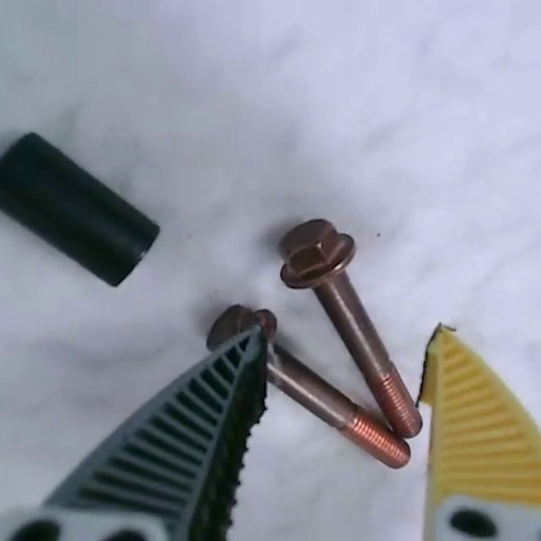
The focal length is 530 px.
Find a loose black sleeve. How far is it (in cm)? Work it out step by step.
Position in the image: (70, 209)
Edge pixels: (46, 241), (92, 176)
Size in pixels = sqrt((92 - 46)^2 + (241 - 176)^2) = 80 px
Actual size ≈ 1.7 cm
Depth = focal length * actual size / size in pixels = 530 * 1.7 / 80 = 11.3 cm
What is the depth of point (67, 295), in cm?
12.6
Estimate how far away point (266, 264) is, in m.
0.133
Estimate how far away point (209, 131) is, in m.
0.120
